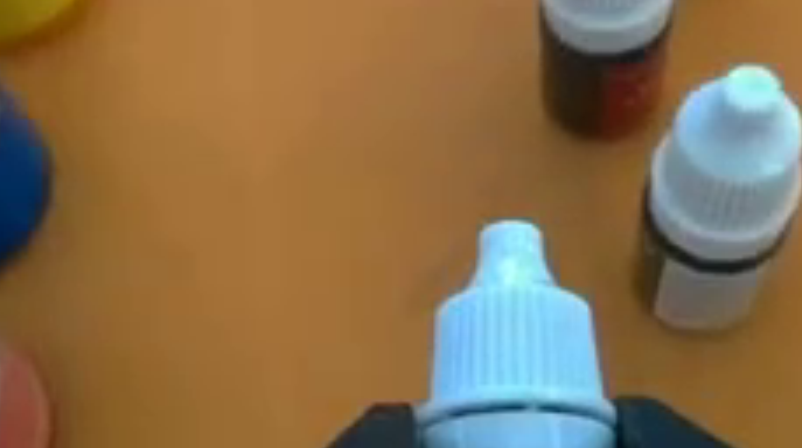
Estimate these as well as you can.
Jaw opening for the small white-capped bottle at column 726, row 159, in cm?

1.7 cm

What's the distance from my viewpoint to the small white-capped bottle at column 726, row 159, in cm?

12.8 cm

